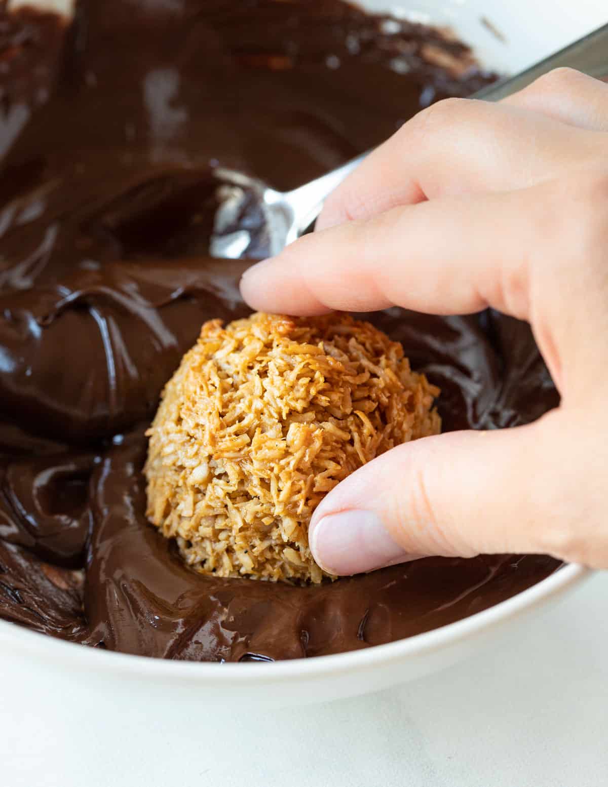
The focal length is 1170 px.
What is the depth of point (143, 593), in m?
0.19
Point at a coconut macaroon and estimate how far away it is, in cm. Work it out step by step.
Position in the image: (274, 437)
Edge pixels: (165, 536), (383, 333)
Size in the image = √((383 − 165)² + (536 − 333)²) = 298 px
Physical size ≈ 4.8 cm
Distance = focal length × physical size / size in the image = 1170 × 4.8 / 298 = 18.8 cm
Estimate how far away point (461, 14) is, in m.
0.27
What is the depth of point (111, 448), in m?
0.22
